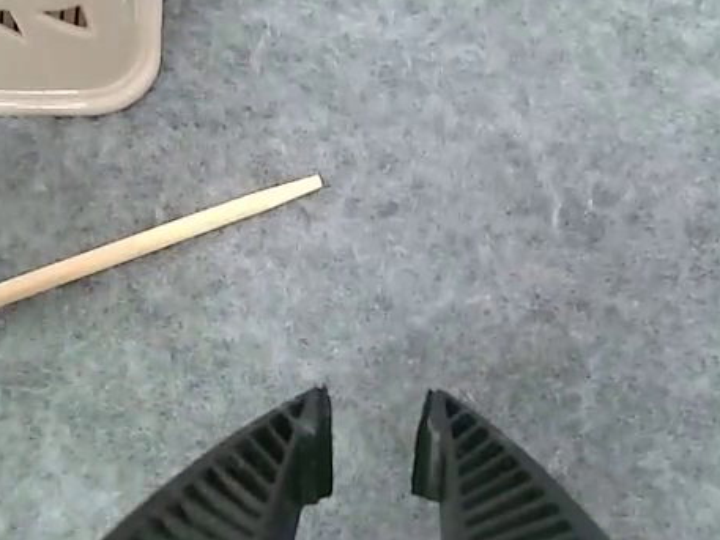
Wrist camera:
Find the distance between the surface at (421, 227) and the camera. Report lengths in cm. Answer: Approximately 19.7 centimetres.
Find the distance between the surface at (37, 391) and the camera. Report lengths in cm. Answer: Approximately 17.4 centimetres.
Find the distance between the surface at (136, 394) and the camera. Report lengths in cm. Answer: Approximately 17.6 centimetres.
